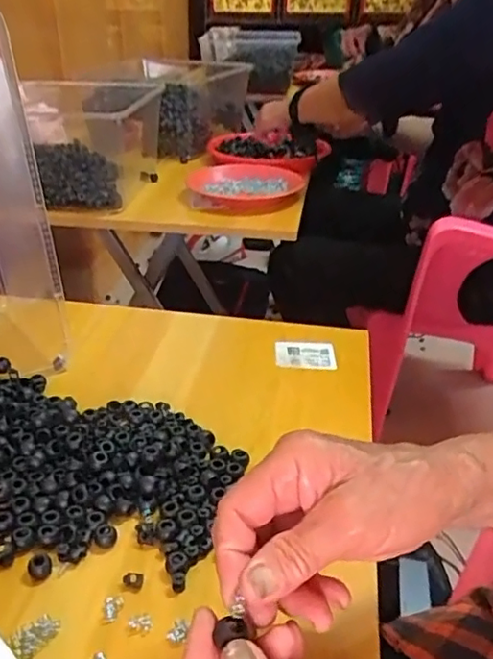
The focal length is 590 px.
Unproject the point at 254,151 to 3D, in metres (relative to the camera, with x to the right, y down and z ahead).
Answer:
(0.013, -0.348, 1.247)

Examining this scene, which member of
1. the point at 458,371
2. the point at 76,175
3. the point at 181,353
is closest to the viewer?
the point at 181,353

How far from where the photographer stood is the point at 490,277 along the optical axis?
972mm

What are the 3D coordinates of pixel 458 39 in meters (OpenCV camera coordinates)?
(0.297, -0.400, 0.917)

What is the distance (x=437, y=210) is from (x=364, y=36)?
115.9 centimetres

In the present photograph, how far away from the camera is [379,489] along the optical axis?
26.2cm

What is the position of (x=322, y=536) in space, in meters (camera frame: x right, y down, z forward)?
(0.034, 0.092, 0.254)

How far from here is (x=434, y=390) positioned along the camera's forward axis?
145.0 cm

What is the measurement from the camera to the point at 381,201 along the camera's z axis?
1496 millimetres

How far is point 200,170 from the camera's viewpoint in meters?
1.11

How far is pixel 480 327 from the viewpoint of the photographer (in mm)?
1054

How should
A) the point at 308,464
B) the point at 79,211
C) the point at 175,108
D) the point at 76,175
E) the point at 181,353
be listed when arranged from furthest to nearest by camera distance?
the point at 175,108 → the point at 76,175 → the point at 79,211 → the point at 181,353 → the point at 308,464

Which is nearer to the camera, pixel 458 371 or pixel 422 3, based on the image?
pixel 458 371

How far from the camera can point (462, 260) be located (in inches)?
37.86

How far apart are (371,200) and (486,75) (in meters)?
0.56

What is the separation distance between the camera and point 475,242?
37.48 inches

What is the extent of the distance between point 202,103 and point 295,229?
567 millimetres

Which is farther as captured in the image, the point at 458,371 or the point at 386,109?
the point at 458,371

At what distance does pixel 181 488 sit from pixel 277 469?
0.553ft

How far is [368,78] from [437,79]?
3.92 inches

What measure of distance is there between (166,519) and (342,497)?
170 millimetres

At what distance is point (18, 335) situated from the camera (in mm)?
605
